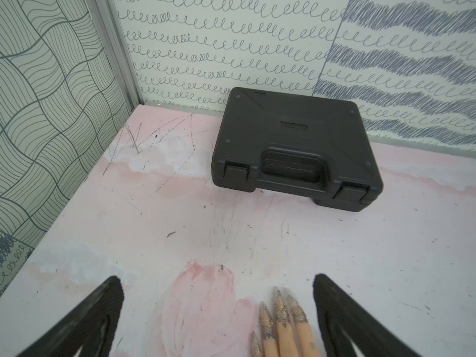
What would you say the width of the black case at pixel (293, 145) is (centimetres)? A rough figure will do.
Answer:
22 centimetres
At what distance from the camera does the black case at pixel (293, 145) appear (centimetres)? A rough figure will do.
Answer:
29 centimetres
